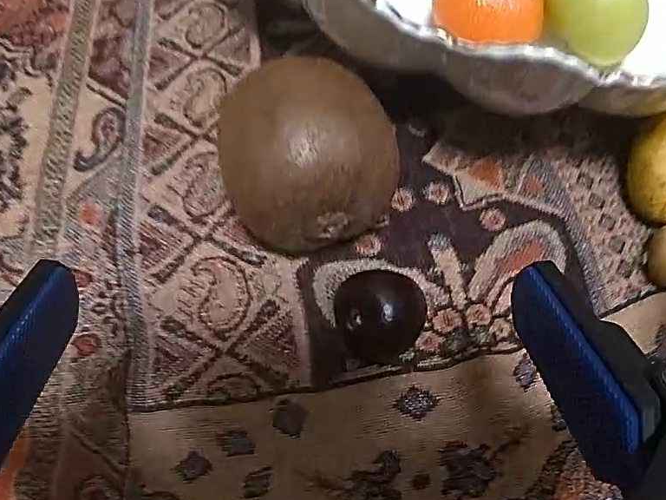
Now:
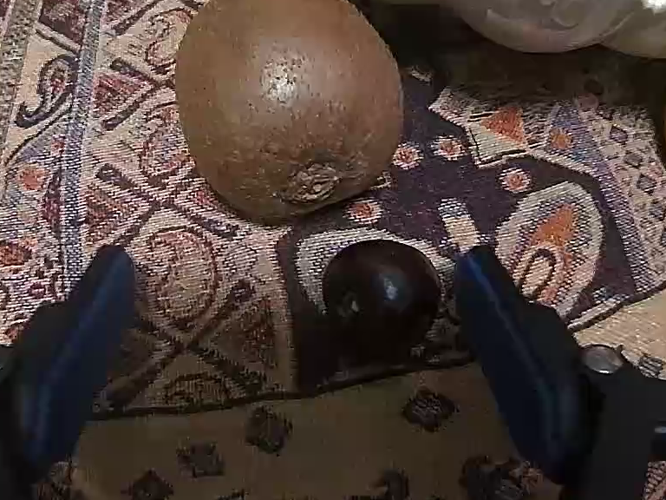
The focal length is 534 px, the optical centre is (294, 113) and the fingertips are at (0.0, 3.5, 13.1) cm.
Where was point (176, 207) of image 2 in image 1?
[215, 241]
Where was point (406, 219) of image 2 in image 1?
[401, 251]
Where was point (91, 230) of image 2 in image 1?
[143, 259]
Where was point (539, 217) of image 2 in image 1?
[512, 250]
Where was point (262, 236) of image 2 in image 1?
[285, 265]
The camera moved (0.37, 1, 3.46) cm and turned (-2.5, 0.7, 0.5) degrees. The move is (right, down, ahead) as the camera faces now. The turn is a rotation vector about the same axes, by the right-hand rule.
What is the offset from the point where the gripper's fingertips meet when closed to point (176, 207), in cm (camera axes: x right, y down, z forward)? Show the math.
Same point in image 1: (215, 241)
Lens distortion: small
Corrected for the turn = (215, 241) rotated by (2.5, -0.7, -0.5) degrees = (210, 218)
Parallax in x = 210 - 176 = 34 px
Pixels from centre = 210 - 294 = -84 px
Depth = (focal length * move right - pixels from centre * move ahead) / parallax = (534 * 0.37 - (-84) * 3.46) / 34 = (197.58 - (-290.64)) / 34 = 488.22 / 34 = 14.4 cm
Right of the camera = (x - centre x) * depth / focal length = (176 - 294) * 14.4 / 534 = -3.2 cm
Down from the camera = (y - centre y) * depth / focal length = (207 - 113) * 14.4 / 534 = 2.5 cm
Offset = (right, down, depth) - fingertips = (-3.2, 2.5, 14.4) - (0.0, 3.5, 13.1) = (-3.2, -1.0, 1.3) cm
Between the fingers? no
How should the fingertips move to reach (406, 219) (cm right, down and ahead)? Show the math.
Same point in image 1: (401, 251)
Lens distortion: too large to triangulate
Depth ≈ 14.1 cm
Right of the camera = (x - centre x) * depth / focal length = (406 - 294) * 14.1 / 534 = 3.0 cm
Down from the camera = (y - centre y) * depth / focal length = (219 - 113) * 14.1 / 534 = 2.8 cm
Offset = (right, down, depth) - fingertips = (3.0, 2.8, 14.1) - (0.0, 3.5, 13.1) = (3.0, -0.7, 1.0) cm
Between the fingers? maybe
